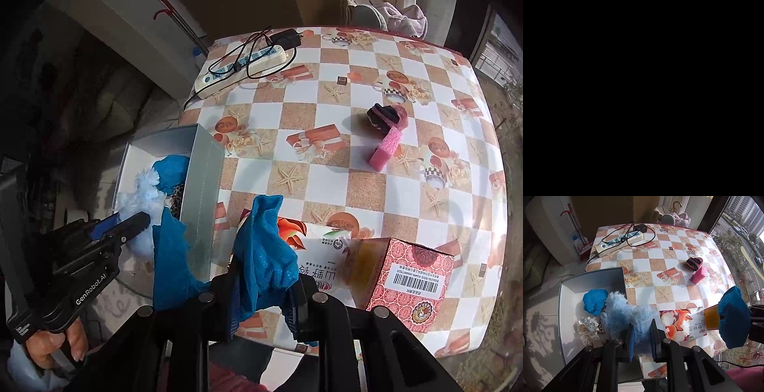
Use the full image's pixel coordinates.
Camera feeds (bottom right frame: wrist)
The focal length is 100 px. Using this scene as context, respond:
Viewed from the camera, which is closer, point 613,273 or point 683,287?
point 613,273

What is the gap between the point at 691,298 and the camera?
1.132 feet

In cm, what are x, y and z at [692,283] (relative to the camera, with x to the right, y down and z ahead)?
(20.4, -4.4, 36.9)

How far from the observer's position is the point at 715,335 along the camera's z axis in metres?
0.295

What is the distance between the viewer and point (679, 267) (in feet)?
1.276

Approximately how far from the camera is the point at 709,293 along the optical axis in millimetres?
361

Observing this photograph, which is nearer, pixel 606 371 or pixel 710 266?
pixel 606 371

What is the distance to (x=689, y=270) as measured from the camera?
1.280 ft

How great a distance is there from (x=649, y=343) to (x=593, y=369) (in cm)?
6.8

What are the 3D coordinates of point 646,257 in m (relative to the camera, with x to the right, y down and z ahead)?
(0.012, -0.152, 0.390)

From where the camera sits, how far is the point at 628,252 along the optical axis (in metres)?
0.393

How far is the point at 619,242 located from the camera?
37.2 centimetres

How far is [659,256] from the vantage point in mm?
399

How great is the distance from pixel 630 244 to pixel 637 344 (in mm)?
425

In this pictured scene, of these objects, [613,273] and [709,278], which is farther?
[709,278]

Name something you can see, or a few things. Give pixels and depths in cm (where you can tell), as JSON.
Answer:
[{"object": "fluffy light blue plush", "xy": [627, 314]}, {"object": "grey open box", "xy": [569, 303], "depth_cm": 25.7}, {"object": "white polka-dot scrunchie", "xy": [589, 329], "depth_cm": 23.2}, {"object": "blue crumpled cloth", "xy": [594, 301], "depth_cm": 23.6}]

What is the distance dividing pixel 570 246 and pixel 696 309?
1.315 metres

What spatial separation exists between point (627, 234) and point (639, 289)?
0.273 meters
